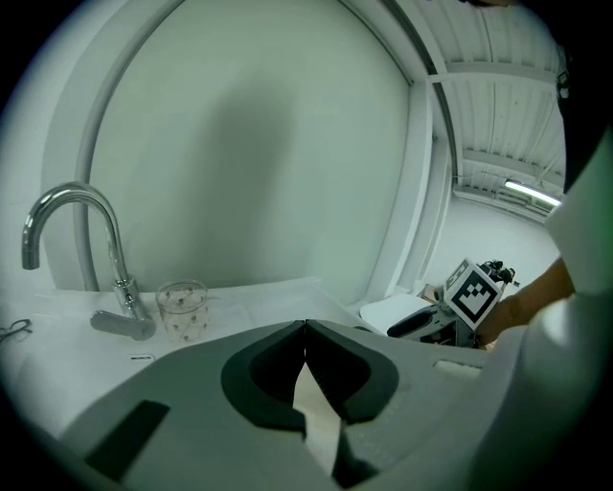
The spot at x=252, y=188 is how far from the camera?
Looks like 0.422 metres.
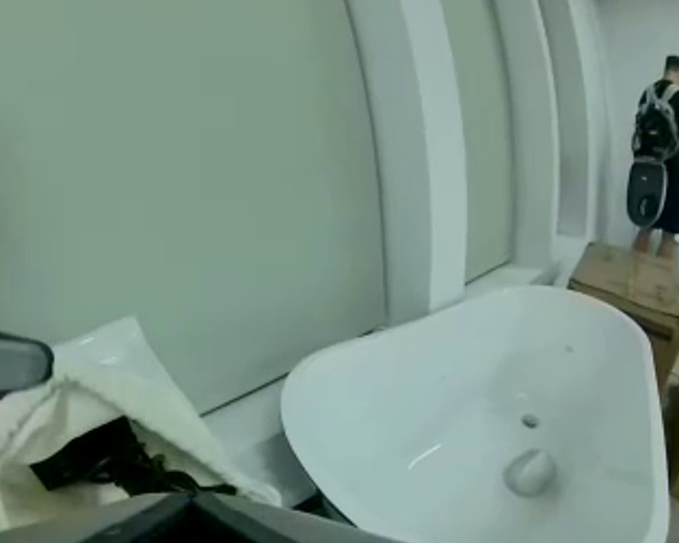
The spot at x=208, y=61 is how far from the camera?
Looks like 0.666 metres.
